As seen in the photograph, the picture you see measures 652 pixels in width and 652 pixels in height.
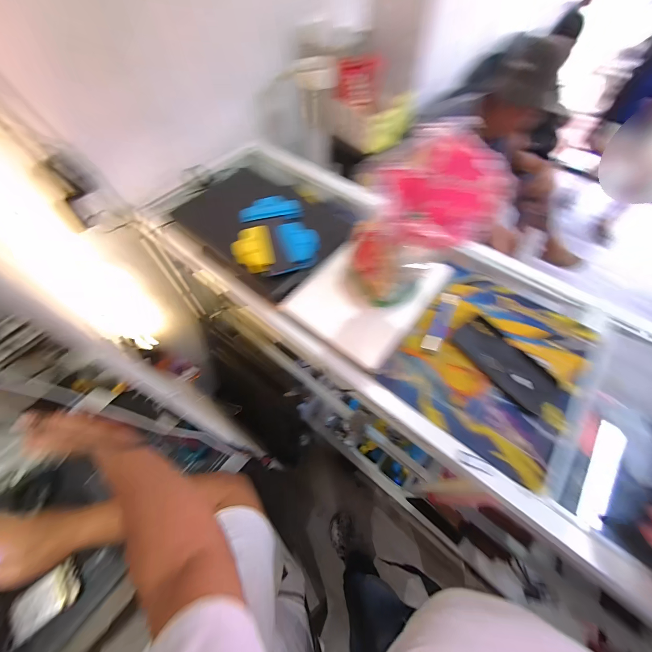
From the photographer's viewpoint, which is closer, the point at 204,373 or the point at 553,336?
the point at 553,336

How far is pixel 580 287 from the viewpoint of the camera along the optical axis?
64.37 inches

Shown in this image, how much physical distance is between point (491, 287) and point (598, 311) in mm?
175

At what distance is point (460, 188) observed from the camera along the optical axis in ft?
0.993

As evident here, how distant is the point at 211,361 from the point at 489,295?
990 mm

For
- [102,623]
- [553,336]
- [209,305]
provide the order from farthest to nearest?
[209,305] > [102,623] > [553,336]

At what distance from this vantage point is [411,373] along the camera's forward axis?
430 mm

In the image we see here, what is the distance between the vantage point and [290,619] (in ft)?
1.946

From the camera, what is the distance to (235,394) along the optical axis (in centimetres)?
119.8

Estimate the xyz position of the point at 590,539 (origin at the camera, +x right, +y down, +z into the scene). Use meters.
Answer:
(0.309, 0.250, 0.326)

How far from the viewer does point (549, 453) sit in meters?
0.372

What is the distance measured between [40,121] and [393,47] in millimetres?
867

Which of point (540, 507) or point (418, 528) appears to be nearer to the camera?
point (540, 507)

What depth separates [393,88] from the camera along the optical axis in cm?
85.4

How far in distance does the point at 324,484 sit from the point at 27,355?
119.7cm

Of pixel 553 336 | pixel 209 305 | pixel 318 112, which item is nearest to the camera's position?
pixel 553 336

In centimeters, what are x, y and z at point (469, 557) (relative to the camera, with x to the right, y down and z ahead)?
(46.0, 74.5, 89.7)

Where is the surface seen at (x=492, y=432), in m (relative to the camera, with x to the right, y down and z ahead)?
(0.229, 0.146, 0.383)

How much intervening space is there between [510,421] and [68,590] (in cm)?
80.8

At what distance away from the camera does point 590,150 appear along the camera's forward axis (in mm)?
1812

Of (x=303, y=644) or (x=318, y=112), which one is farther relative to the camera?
(x=318, y=112)

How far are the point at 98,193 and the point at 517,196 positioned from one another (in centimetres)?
182.2

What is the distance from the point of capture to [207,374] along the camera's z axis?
1114mm
